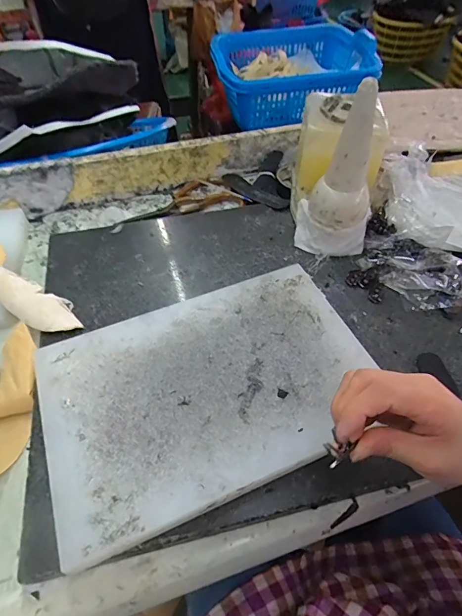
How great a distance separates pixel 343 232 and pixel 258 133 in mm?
258

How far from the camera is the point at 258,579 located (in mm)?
399

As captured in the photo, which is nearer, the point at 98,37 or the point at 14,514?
the point at 14,514

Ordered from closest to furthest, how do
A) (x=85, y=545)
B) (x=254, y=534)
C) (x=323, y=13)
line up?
(x=85, y=545)
(x=254, y=534)
(x=323, y=13)

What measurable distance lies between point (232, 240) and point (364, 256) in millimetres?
174

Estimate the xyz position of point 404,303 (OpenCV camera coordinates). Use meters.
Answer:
(0.202, -0.005, 0.441)

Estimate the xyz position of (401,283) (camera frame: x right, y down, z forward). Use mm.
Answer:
(205, -30, 454)

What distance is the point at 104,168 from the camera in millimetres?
576

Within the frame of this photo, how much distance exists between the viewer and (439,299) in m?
0.434

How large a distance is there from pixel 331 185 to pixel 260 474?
320mm

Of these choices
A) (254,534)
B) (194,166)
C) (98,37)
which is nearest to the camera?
(254,534)

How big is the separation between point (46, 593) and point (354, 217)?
1.525 feet

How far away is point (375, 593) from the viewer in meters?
0.420

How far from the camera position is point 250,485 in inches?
11.67

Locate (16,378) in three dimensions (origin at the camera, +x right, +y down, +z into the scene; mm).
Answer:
(-213, 70, 377)

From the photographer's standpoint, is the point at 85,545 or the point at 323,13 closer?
the point at 85,545

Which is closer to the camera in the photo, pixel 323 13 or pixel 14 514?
pixel 14 514

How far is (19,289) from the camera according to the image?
0.433 m

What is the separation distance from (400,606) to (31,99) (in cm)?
98.3

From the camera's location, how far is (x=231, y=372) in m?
0.354

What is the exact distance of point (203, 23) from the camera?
142.0 centimetres

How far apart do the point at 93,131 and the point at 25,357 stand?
23.21 inches

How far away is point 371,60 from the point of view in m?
1.194
